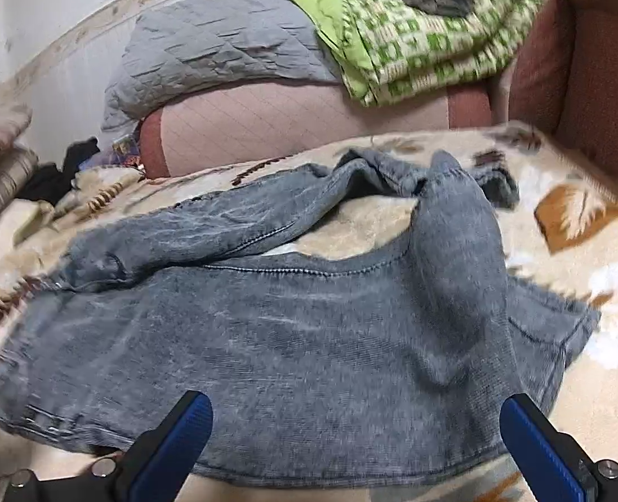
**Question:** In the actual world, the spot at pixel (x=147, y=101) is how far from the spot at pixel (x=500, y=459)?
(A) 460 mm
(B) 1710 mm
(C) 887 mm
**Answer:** C

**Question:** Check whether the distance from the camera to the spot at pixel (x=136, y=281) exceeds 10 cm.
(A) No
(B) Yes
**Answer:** B

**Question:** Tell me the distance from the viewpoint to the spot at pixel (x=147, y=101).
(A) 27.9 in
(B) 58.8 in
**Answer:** A

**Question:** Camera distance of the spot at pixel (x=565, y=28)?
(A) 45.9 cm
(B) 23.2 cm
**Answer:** A

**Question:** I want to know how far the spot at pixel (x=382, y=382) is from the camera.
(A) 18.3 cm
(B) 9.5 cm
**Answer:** A

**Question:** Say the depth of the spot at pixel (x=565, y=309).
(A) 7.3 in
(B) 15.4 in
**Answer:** A

